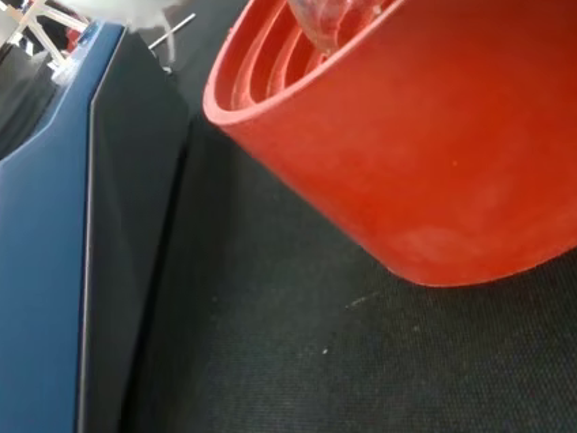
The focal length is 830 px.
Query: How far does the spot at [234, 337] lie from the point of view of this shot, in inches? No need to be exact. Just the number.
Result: 8
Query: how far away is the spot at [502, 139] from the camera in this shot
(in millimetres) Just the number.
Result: 122
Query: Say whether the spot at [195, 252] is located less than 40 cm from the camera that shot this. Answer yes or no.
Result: Yes.
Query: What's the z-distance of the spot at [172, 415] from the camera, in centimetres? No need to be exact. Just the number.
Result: 20
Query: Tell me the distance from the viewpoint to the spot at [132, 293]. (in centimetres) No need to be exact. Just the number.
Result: 25
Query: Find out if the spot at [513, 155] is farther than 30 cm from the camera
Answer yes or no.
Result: No.
